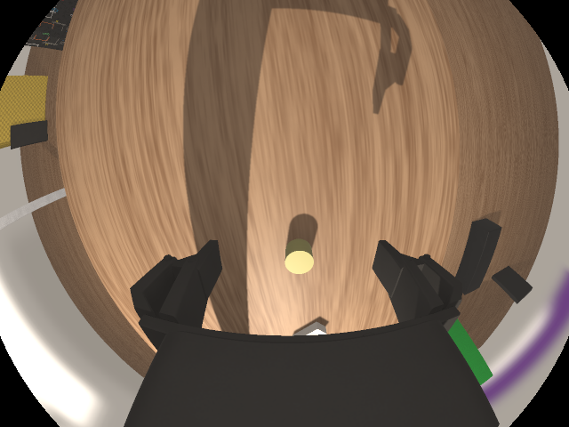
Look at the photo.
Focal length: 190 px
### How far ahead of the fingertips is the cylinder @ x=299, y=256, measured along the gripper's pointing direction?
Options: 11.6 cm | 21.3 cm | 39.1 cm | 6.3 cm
6.3 cm

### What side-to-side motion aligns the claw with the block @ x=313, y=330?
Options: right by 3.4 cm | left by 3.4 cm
right by 3.4 cm

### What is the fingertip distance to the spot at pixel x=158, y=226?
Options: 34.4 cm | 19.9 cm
19.9 cm

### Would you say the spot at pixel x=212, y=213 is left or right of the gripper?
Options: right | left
left

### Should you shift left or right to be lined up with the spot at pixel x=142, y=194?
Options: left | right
left

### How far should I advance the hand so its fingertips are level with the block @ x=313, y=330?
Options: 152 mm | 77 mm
77 mm

